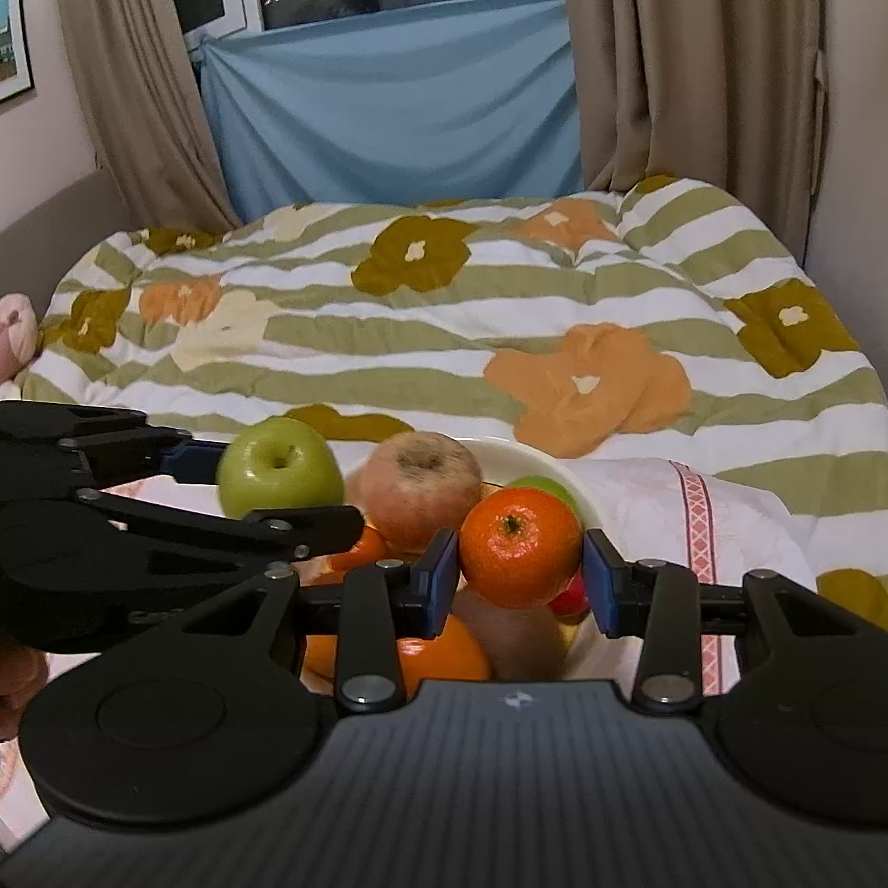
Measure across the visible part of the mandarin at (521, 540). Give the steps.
True span: about 3.4 cm
Endpoints: (521, 487), (521, 609)
Span in the image = 609 - 487 = 122 px
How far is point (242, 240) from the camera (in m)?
1.213
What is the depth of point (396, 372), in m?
0.721
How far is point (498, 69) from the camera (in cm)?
113.7
